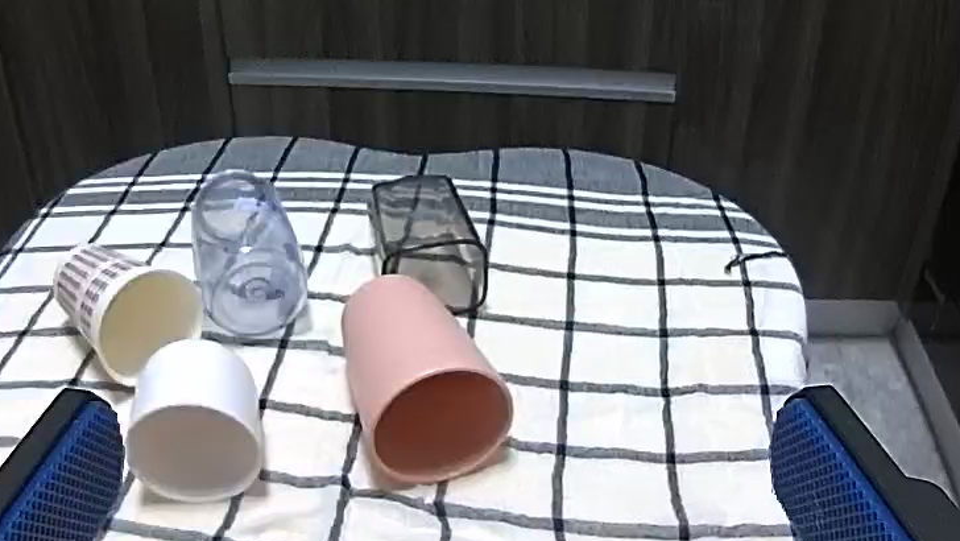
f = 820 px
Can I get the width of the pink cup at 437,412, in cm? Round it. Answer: 7 cm
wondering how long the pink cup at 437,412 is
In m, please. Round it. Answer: 0.11 m
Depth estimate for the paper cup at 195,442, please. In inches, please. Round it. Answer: 14 in
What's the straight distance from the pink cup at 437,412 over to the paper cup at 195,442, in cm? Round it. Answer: 13 cm
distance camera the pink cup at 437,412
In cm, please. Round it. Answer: 41 cm
